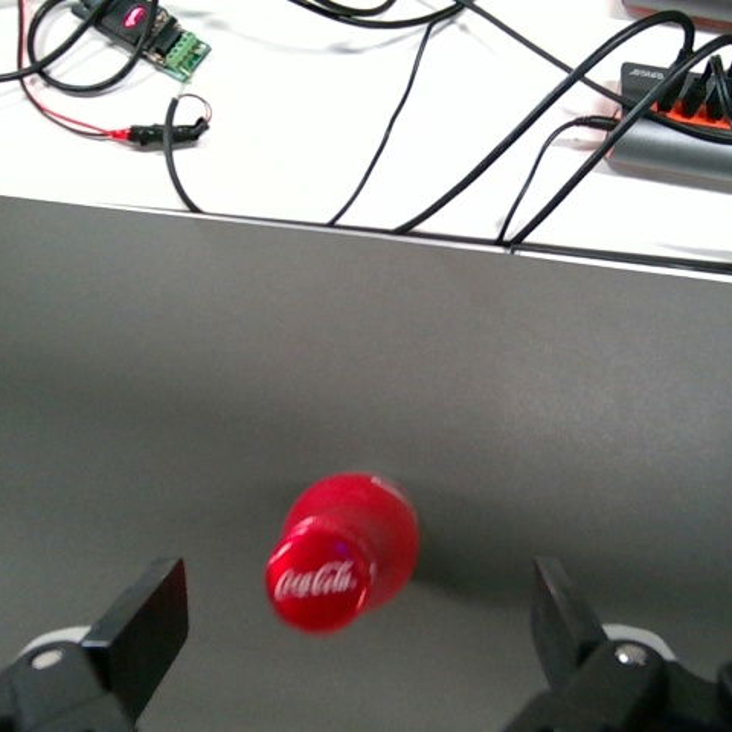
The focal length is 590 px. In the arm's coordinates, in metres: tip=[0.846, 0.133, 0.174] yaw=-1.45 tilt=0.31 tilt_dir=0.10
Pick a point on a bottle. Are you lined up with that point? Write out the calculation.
Bottle: at (343, 555)
Spot straight below the gripper: (359, 553)
Error right in the picture: about -0.005 m
Error up in the picture: about 0.000 m
Picture right, in the arm's axes = (cos(yaw), sin(yaw)) = (cos(-1.45), sin(-1.45)) = (0.121, -0.993)
Picture up, in the arm's axes = (-sin(yaw), cos(yaw)) = (0.993, 0.121)
Move = error right * picture right + error up * picture up = -0.005 * (0.121, -0.993) + 0.000 * (0.993, 0.121) = (-0.001, 0.005) m
Target = tip + move = (0.846, 0.133) + (-0.001, 0.005) = (0.845, 0.138) m
Distance to move = sqrt((-0.001)^2 + 0.005^2) = 0.005 m
Lined up (within 0.02 m)? 0.005 < 0.02, so yes
